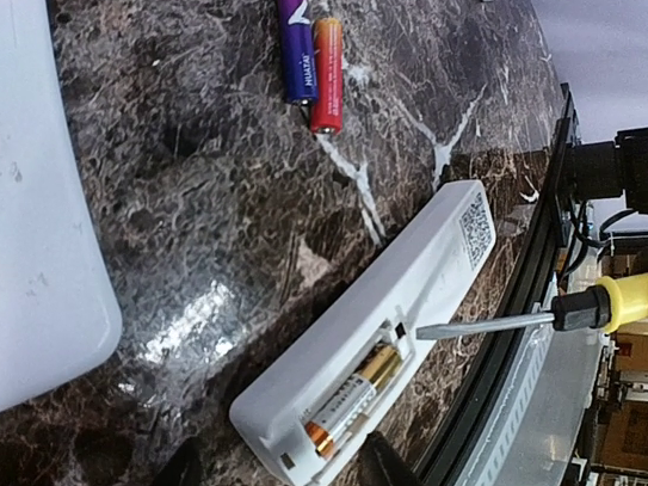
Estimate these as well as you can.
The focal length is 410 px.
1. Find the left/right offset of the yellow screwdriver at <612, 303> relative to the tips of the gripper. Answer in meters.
0.105 m to the right
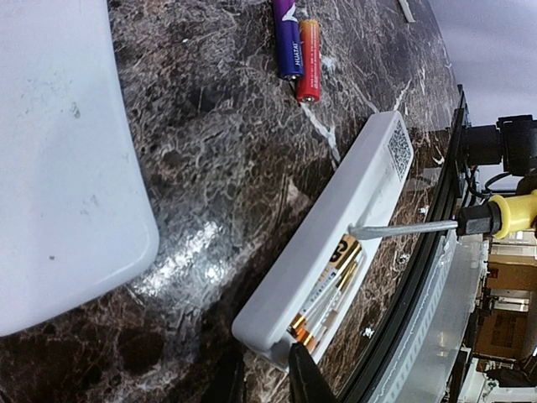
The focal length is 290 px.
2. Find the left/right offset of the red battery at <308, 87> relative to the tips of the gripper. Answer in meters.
0.017 m to the right
